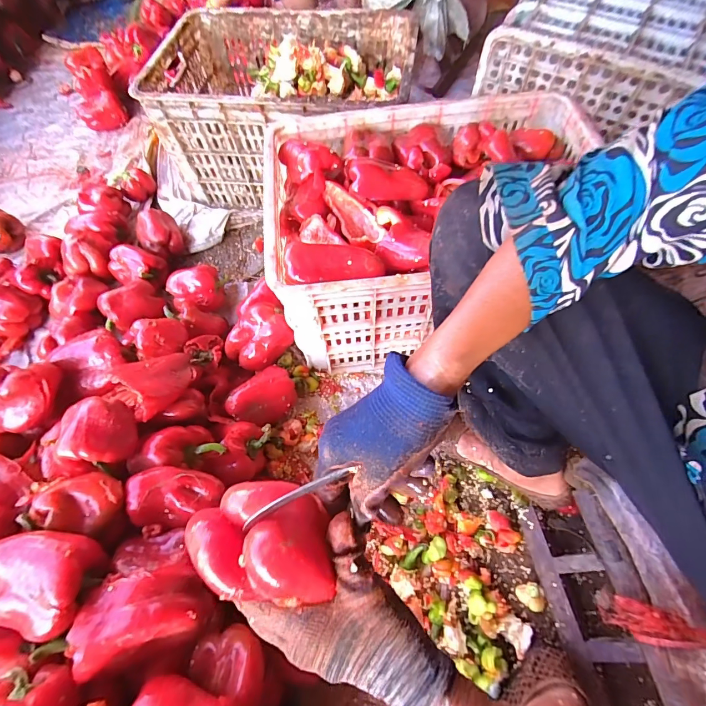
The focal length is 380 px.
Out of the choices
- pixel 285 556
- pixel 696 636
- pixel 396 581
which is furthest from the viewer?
pixel 396 581

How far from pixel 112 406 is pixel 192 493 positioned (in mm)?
159

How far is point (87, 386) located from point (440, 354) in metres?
0.606

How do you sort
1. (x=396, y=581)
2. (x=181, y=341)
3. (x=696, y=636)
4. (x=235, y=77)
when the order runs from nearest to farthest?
(x=696, y=636) → (x=396, y=581) → (x=181, y=341) → (x=235, y=77)

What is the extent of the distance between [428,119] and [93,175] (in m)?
0.927

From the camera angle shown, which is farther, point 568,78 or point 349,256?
point 568,78

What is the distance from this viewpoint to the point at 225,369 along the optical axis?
682 millimetres

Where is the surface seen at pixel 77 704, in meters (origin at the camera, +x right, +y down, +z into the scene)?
(-0.256, 0.326, 0.366)

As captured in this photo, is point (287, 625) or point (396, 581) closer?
point (287, 625)

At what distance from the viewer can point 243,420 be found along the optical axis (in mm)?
605

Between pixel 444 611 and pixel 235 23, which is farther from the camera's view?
pixel 235 23

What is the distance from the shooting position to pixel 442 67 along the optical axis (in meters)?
1.155

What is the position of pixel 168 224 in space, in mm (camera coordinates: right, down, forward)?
(-421, -295, 845)

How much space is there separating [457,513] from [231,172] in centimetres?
82.2

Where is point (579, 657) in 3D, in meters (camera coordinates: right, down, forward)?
(0.295, 0.395, 0.509)

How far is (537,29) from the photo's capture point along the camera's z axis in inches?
23.36

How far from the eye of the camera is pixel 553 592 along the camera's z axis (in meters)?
0.539

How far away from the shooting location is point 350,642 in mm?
258

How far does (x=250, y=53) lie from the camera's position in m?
0.902

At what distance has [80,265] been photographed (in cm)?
75.9

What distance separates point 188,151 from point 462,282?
2.424ft

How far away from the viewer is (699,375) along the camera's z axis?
32.2 centimetres

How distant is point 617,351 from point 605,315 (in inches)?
1.17
